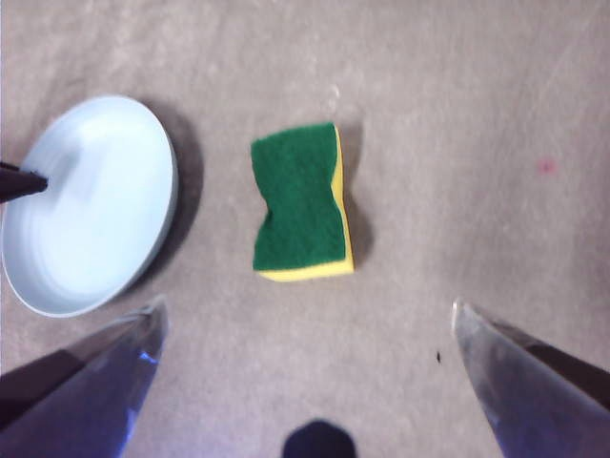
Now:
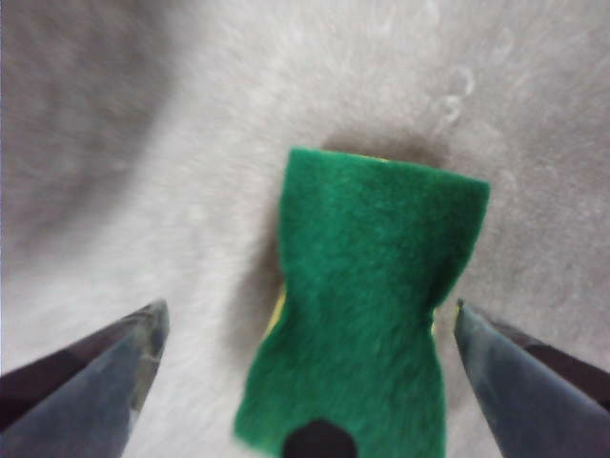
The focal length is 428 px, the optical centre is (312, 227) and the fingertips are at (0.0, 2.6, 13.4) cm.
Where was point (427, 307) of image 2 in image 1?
[325, 183]
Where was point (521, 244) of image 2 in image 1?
[380, 152]
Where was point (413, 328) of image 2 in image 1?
[323, 195]
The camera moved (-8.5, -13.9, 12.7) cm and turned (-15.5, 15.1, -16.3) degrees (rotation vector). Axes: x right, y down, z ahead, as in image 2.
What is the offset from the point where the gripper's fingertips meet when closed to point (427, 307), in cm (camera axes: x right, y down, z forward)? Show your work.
Same point in image 1: (325, 183)
Lens distortion: small
With the camera's turn undone = (325, 183) rotated by (15.5, -15.1, 16.3) degrees = (239, 47)
Disparity in y = 47 - 307 = -260 px
Pixels from centre = 47 - 227 = -180 px
Depth = (focal length * move down - pixels from centre * move ahead) / disparity = (428 * (-13.9) - (-180) * 12.7) / (-260) = (-5949.2 - (-2286)) / (-260) = -3663.2 / (-260) = 14.1 cm
Right of the camera = (x - centre x) * depth / focal length = (427 - 312) * 14.1 / 428 = 3.8 cm
Down from the camera = (y - centre y) * depth / focal length = (307 - 227) * 14.1 / 428 = 2.6 cm
Offset = (right, down, depth) - fingertips = (3.8, 2.6, 14.1) - (0.0, 2.6, 13.4) = (3.8, 0.0, 0.7) cm
Between the fingers? maybe
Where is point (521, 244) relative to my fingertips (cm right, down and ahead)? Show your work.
Same point in image 1: (380, 152)
Lens distortion: small
With the camera's turn undone = (380, 152) rotated by (15.5, -15.1, 16.3) degrees = (305, 35)
Disparity in x = 305 - 521 = -216 px
Pixels from centre = 305 - 312 = -7 px
Depth = (focal length * move right - pixels from centre * move ahead) / disparity = (428 * (-8.5) - (-7) * 12.7) / (-216) = (-3638 - (-88.9)) / (-216) = -3549.1 / (-216) = 16.4 cm
Right of the camera = (x - centre x) * depth / focal length = (521 - 312) * 16.4 / 428 = 8.0 cm
Down from the camera = (y - centre y) * depth / focal length = (244 - 227) * 16.4 / 428 = 0.7 cm
Offset = (right, down, depth) - fingertips = (8.0, 0.7, 16.4) - (0.0, 2.6, 13.4) = (8.0, -1.9, 3.0) cm
Between the fingers? no
